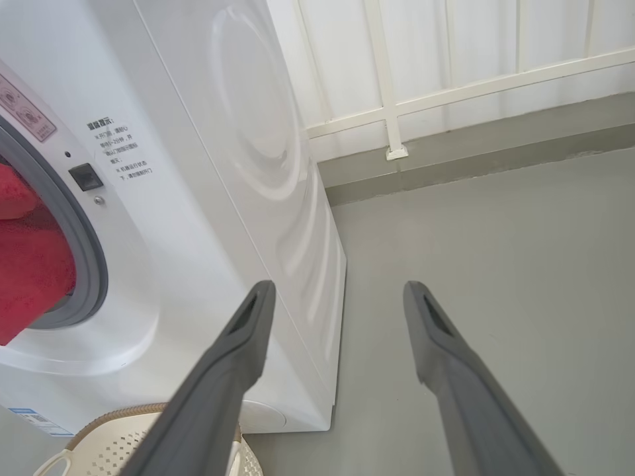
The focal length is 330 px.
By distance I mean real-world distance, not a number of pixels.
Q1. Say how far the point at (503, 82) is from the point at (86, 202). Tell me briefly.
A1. Straight line: 121.6 cm.

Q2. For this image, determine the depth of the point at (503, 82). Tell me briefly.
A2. About 106.8 cm.

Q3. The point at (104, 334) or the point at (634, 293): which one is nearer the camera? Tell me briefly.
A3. The point at (104, 334), by the look of it.

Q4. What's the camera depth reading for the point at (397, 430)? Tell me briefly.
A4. Around 48.1 cm.

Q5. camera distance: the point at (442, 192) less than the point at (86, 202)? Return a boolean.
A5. false

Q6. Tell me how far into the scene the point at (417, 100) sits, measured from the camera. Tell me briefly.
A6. 112.0 cm from the camera.

